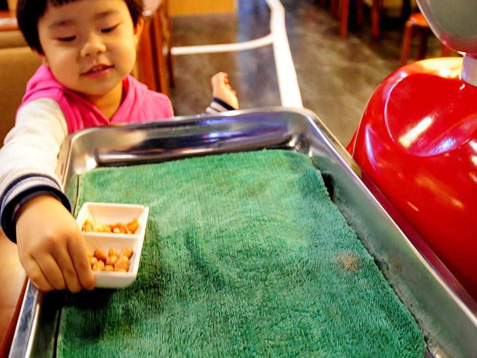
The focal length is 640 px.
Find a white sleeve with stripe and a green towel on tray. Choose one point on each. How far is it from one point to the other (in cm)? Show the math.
White sleeve with stripe: at (28, 160), depth ≈ 73.9 cm
Green towel on tray: at (229, 295), depth ≈ 58.7 cm
Gap in the image plane ≈ 27.0 cm
Depth gap = 73.9 - 58.7 = 15.2 cm
Straight-line distance = sqrt(gap in the image plane^2 + depth gap^2) = sqrt(27.0^2 + 15.2^2) = 31.0 cm
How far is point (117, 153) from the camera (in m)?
0.87
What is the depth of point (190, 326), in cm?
55.6
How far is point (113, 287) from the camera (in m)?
0.61
